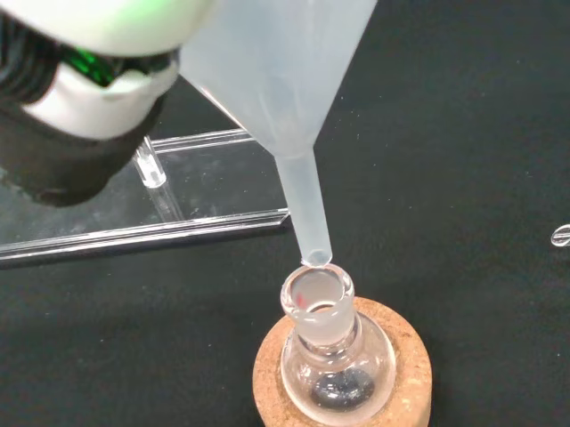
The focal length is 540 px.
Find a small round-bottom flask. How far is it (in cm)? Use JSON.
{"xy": [337, 356], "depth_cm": 21.2}
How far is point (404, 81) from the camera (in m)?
0.43
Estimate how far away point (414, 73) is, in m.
0.43
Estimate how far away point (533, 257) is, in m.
0.30
